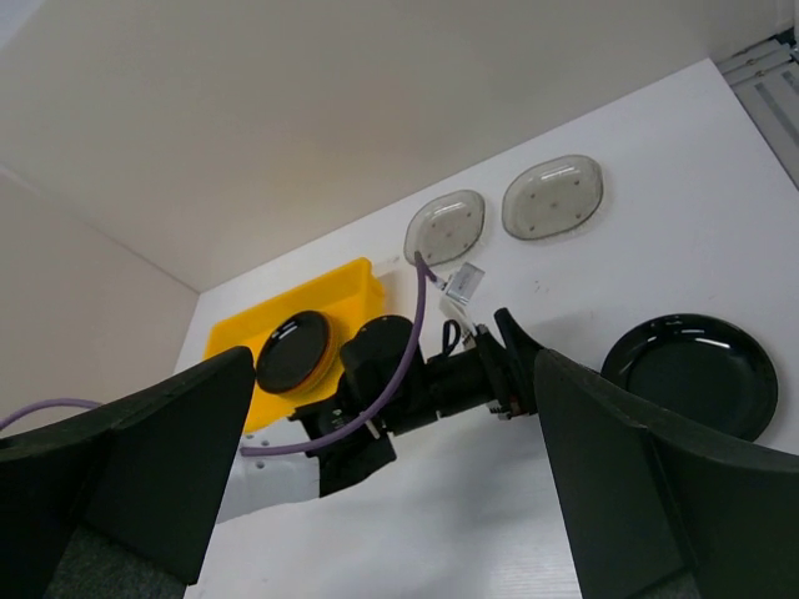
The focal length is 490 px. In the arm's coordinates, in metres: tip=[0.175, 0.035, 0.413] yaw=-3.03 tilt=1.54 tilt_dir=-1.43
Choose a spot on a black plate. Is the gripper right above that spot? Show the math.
Black plate: pixel (694, 365)
Spot straight below the gripper: (668, 561)
Error right in the picture ≈ 0.073 m
Error up in the picture ≈ 0.166 m
Picture right, in the arm's axes = (cos(yaw), sin(yaw)) = (cos(-3.03), sin(-3.03)) = (-0.994, -0.111)
Picture up, in the arm's axes = (-sin(yaw), cos(yaw)) = (0.111, -0.994)
Move = error right * picture right + error up * picture up = 0.073 * (-0.994, -0.111) + 0.166 * (0.111, -0.994) = (-0.054, -0.173) m
New position = tip + move = (0.175, 0.035) + (-0.054, -0.173) = (0.121, -0.138) m
Length of the move = sqrt((-0.054)^2 + (-0.173)^2) = 0.181 m
Lined up (within 0.02 m)? 0.181 >= 0.02, so no
